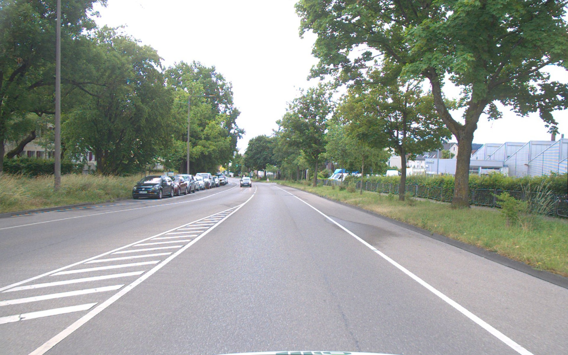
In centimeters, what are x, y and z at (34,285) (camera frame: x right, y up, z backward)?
(-363, -151, -684)

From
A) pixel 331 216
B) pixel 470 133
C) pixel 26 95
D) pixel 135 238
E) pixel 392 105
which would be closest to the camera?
pixel 135 238

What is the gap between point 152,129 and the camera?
4250 cm

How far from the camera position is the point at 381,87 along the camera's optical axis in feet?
68.1

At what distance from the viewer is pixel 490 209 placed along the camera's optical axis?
16.4m

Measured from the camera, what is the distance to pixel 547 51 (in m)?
12.4

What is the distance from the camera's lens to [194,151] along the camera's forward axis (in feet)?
242

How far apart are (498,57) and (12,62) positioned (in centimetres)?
2326

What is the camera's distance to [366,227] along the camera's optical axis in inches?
596

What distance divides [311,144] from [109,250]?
1835 inches

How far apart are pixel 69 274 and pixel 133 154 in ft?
126

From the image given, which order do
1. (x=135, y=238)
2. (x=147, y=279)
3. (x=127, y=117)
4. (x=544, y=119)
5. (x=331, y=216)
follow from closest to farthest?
(x=147, y=279)
(x=135, y=238)
(x=544, y=119)
(x=331, y=216)
(x=127, y=117)

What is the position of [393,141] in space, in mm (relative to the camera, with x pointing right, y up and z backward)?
(5358, 1612, -24427)

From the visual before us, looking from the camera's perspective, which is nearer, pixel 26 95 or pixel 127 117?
pixel 26 95

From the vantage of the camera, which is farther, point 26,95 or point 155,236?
point 26,95

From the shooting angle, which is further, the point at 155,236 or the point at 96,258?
the point at 155,236

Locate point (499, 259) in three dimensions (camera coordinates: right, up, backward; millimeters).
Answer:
(4021, -1539, -9100)

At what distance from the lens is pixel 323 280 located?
23.9 ft

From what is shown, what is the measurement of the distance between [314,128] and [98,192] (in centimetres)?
3071

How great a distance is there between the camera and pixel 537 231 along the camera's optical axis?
36.7 ft

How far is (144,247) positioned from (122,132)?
1329 inches

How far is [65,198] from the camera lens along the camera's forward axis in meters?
23.0

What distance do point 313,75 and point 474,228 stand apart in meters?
9.43
